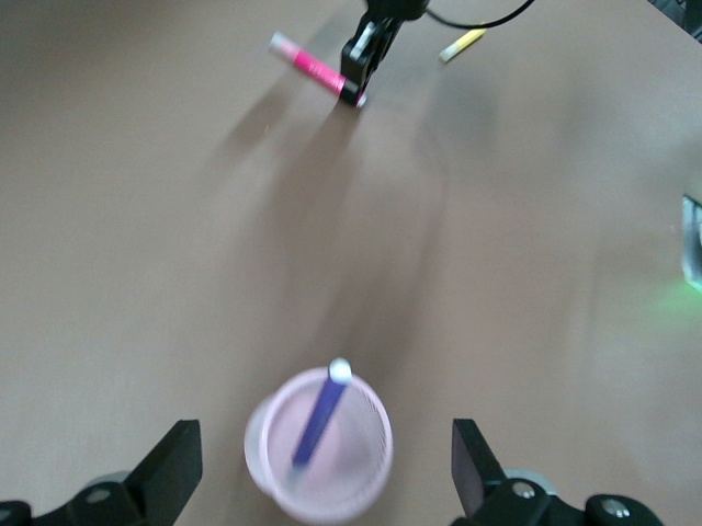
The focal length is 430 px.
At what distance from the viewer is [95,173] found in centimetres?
38.7

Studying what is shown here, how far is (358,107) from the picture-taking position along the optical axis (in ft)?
1.782

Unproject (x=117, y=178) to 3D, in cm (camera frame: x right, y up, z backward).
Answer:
(-22.0, 8.4, -39.3)

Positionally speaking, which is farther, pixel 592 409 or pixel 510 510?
pixel 592 409

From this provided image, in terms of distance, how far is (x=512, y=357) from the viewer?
0.484m

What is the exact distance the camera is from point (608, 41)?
0.894 meters

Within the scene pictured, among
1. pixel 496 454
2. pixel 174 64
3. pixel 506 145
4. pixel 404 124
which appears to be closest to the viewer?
pixel 496 454

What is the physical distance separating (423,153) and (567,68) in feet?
1.451

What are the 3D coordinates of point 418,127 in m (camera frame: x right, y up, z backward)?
(0.086, 0.189, -0.572)

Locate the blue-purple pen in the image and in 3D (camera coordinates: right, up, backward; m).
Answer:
(318, 423), at (-0.023, -0.102, -0.279)

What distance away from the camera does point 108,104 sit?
1.369 feet

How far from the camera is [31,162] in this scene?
1.213ft

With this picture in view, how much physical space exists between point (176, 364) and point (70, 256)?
0.126 meters

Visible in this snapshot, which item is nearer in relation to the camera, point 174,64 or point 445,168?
point 174,64

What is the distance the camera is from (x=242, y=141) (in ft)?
1.508

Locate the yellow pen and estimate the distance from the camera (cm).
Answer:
(462, 45), 67.5 cm

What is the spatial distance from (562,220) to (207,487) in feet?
1.820

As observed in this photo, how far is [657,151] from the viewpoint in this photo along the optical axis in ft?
2.600

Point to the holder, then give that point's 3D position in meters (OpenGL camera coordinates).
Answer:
(318, 460), at (-0.028, -0.150, -0.328)

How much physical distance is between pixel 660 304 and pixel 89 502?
0.734 m
